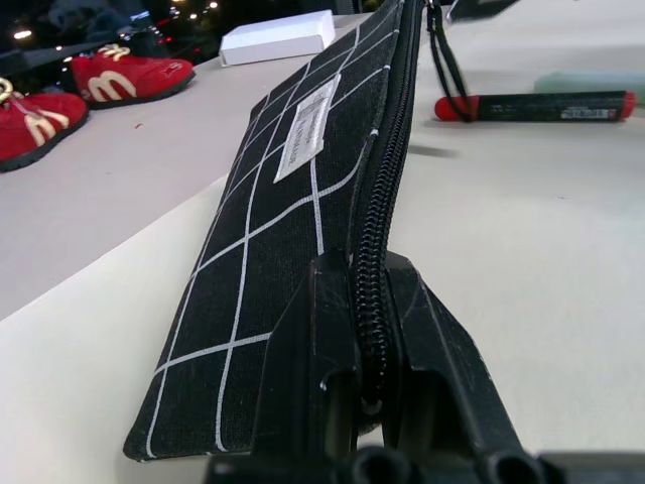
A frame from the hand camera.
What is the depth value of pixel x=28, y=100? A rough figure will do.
It's roughly 47 cm from the lens.
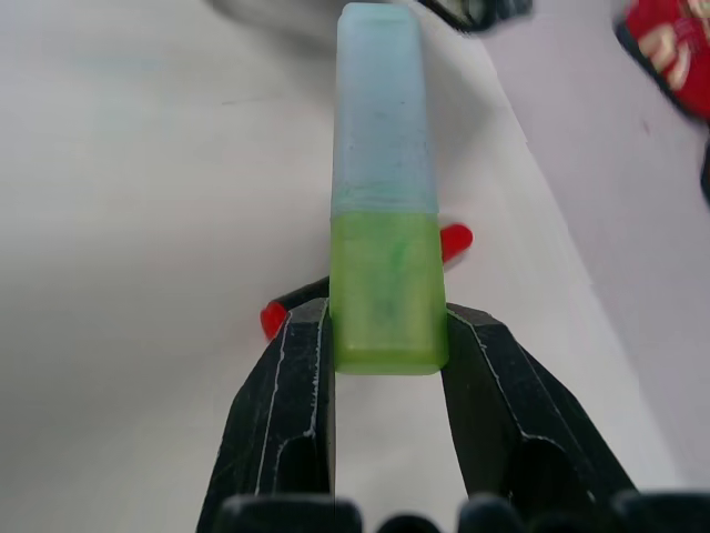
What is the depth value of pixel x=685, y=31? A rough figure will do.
It's roughly 46 cm from the lens.
